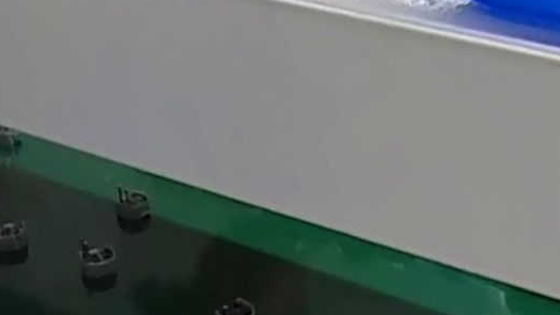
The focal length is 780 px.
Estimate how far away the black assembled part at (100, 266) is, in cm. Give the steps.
Edges: (97, 246), (97, 292)
Actual size ≈ 3.6 cm
Apparent size = 292 - 246 = 46 px
Depth = focal length × actual size / apparent size = 780 × 3.6 / 46 = 61.0 cm
